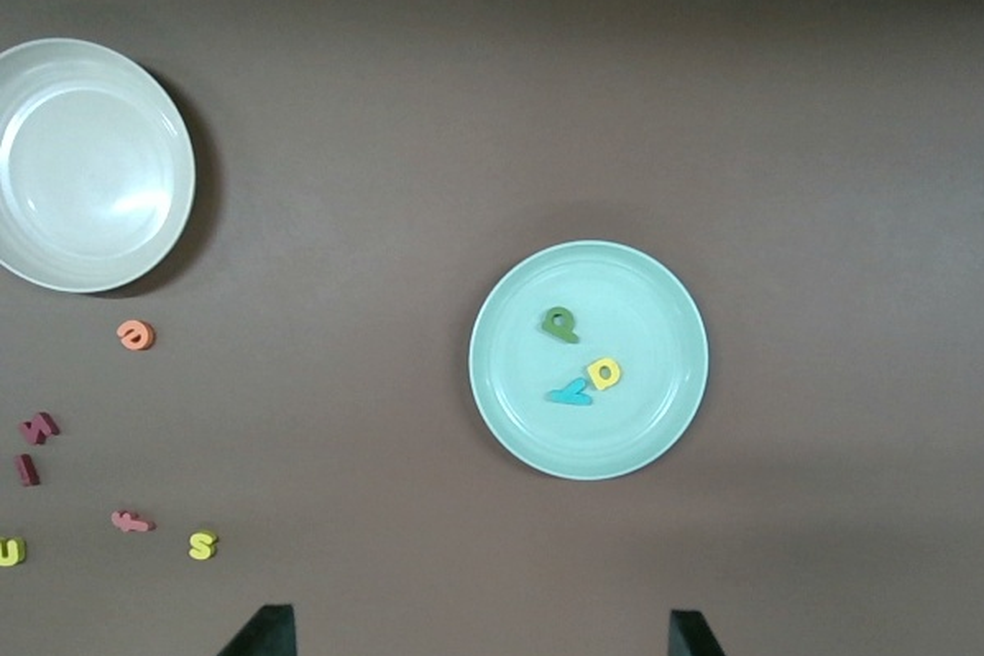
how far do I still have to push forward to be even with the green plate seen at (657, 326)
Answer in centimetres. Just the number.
38.9
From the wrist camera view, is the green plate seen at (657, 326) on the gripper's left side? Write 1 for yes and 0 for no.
0
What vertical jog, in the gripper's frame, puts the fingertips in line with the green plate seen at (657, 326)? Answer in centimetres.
up: 7.1
